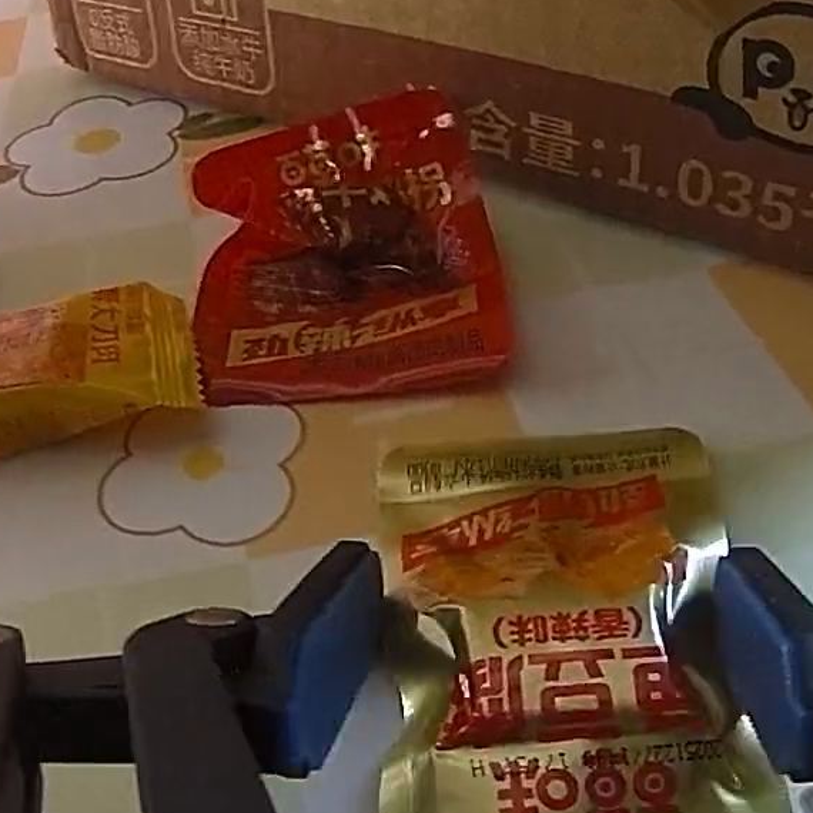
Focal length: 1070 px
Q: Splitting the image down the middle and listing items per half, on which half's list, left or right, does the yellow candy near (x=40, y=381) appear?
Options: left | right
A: left
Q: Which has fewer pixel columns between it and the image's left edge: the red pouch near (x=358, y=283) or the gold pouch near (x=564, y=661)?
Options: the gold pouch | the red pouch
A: the red pouch
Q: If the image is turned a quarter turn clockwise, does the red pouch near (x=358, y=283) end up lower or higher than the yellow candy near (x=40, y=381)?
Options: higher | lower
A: lower
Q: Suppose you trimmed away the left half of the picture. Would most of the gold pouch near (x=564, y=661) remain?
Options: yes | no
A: yes
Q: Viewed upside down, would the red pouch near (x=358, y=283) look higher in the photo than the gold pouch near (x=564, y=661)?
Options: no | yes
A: no
